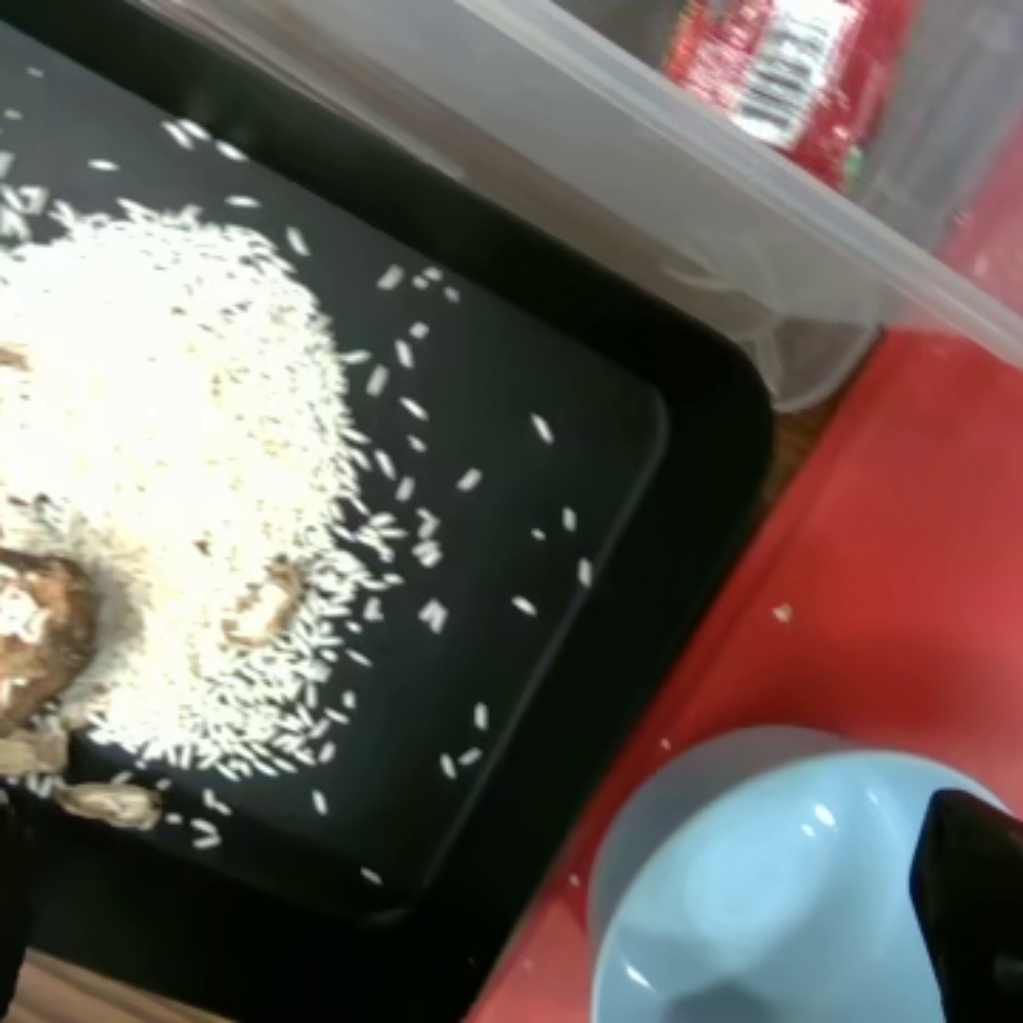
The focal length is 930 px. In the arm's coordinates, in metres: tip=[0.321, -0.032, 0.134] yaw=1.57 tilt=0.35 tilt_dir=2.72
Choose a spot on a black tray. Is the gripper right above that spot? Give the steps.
Black tray: pixel (251, 927)
Going straight down, the gripper lands at: (391, 571)
Error right in the image ≈ -0.036 m
Error up in the image ≈ -0.091 m
Image right, in the arm's axes = (cos(yaw), sin(yaw)) = (cos(1.57), sin(1.57)) = (0.001, 1.000)
Image up, in the arm's axes = (-sin(yaw), cos(yaw)) = (-1.000, 0.001)
Move = error right × image right + error up × image up = -0.036 × (0.001, 1.000) + (-0.091) × (-1.000, 0.001) = (0.091, -0.036) m
New position = tip + move = (0.321, -0.032) + (0.091, -0.036) = (0.412, -0.068) m
Distance to move = √(0.091² + (-0.036)²) = 0.098 m
Lined up (within 0.02 m)? 0.098 ≥ 0.02, so no
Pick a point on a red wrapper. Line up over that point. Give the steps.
Red wrapper: pixel (788, 61)
Going straight down, the gripper lands at: (391, 571)
Error right in the image ≈ 0.092 m
Error up in the image ≈ 0.123 m
Image right, in the arm's axes = (cos(yaw), sin(yaw)) = (cos(1.57), sin(1.57)) = (0.001, 1.000)
Image up, in the arm's axes = (-sin(yaw), cos(yaw)) = (-1.000, 0.001)
Move = error right × image right + error up × image up = 0.092 × (0.001, 1.000) + 0.123 × (-1.000, 0.001) = (-0.123, 0.092) m
New position = tip + move = (0.321, -0.032) + (-0.123, 0.092) = (0.198, 0.060) m
Distance to move = √((-0.123)² + 0.092²) = 0.154 m
Lined up before moving (within 0.02 m)? 0.154 ≥ 0.02, so no
